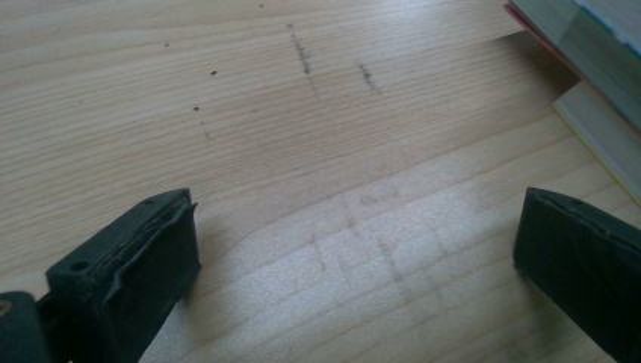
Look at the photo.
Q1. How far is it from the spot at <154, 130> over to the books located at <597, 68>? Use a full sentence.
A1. The direct distance between the spot at <154, 130> and the books located at <597, 68> works out to 0.147 meters.

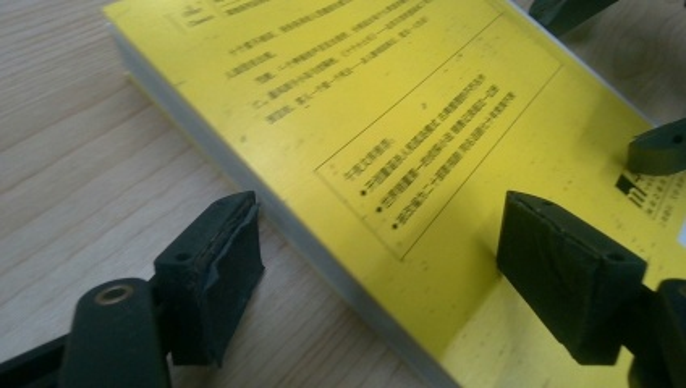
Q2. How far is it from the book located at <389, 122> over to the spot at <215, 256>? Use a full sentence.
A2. The direct distance between the book located at <389, 122> and the spot at <215, 256> works out to 0.067 meters.

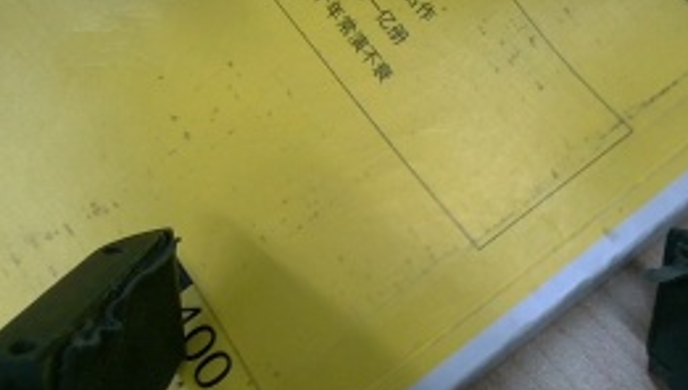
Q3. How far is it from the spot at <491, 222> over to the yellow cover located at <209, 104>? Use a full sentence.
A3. The direct distance between the spot at <491, 222> and the yellow cover located at <209, 104> works out to 0.054 meters.

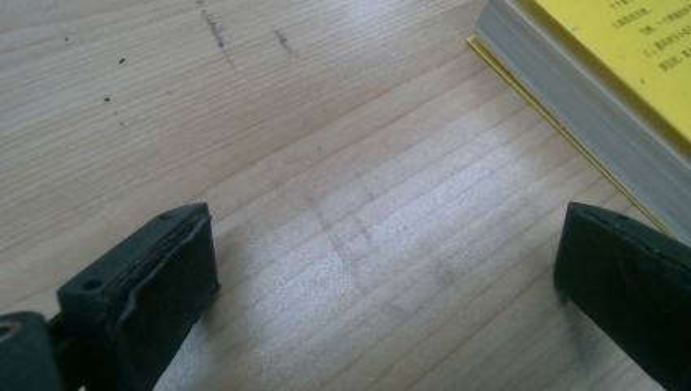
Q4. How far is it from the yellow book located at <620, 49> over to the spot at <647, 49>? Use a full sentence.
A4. The direct distance between the yellow book located at <620, 49> and the spot at <647, 49> works out to 0.008 meters.

